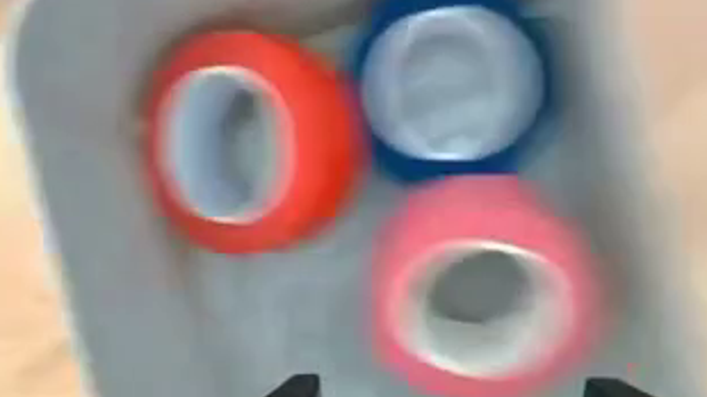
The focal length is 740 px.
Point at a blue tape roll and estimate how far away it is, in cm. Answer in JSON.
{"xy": [454, 103], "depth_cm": 21.0}
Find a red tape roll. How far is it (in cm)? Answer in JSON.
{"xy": [252, 151], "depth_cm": 23.2}
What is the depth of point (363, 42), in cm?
21.1
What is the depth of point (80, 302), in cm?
16.3
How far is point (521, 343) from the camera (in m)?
0.205
